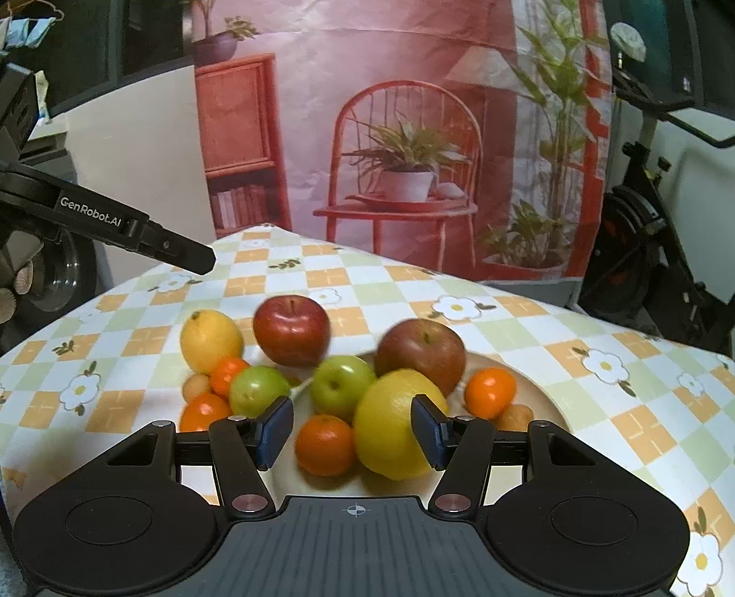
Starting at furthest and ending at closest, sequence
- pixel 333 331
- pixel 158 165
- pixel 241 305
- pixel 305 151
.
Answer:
pixel 158 165, pixel 305 151, pixel 241 305, pixel 333 331

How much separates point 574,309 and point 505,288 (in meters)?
0.377

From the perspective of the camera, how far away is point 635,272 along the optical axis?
931 mm

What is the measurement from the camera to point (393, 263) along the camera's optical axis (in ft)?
1.640

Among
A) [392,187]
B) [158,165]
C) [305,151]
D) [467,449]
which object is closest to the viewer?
[467,449]

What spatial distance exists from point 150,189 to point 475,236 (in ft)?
3.686

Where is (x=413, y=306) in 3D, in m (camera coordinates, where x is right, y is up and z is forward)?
(0.051, -0.009, 0.388)

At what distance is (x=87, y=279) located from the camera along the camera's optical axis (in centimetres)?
95.1

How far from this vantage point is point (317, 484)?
0.187 m

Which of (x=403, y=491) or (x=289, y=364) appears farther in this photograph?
(x=289, y=364)

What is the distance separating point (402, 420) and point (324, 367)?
0.075 m

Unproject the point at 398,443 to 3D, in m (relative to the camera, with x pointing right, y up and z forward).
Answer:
(0.016, -0.074, 0.166)

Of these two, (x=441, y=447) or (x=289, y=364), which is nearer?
(x=441, y=447)

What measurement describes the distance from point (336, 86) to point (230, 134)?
28.7 cm

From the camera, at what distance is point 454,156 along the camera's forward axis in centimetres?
86.2

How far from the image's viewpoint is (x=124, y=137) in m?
0.910

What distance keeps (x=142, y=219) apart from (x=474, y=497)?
0.574 ft

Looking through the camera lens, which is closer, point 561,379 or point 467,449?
point 467,449

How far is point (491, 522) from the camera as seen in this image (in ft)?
0.157

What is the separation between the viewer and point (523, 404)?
0.740ft

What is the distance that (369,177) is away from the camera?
862 millimetres

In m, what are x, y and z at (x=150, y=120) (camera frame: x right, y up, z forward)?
(-0.743, 0.639, 0.911)

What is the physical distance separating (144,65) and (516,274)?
5.240 feet
